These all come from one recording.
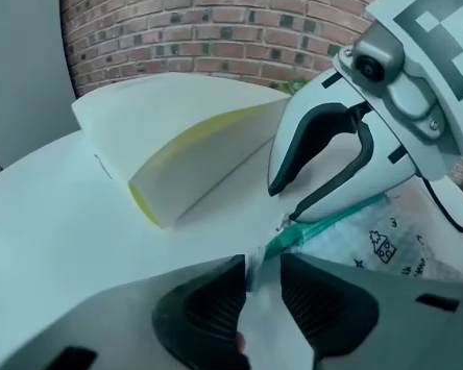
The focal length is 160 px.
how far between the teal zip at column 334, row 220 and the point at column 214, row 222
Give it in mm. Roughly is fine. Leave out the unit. 104
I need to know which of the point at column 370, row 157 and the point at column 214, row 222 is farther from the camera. point at column 214, row 222
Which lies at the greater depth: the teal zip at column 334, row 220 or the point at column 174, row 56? point at column 174, row 56
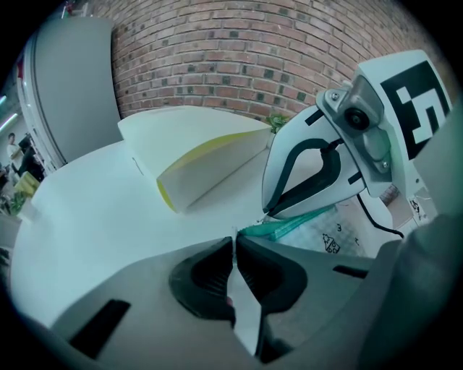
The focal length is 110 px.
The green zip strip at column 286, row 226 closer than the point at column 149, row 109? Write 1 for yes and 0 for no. 1
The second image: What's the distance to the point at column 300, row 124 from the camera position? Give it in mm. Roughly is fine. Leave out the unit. 78
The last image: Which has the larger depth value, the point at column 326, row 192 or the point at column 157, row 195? point at column 157, row 195
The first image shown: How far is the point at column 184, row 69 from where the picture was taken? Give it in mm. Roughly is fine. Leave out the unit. 532
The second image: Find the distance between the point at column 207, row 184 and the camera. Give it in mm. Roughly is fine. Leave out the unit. 140
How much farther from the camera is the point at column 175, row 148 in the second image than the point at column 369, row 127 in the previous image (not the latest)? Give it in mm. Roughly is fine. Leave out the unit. 26
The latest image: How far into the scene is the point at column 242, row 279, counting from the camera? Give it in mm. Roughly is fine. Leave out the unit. 99
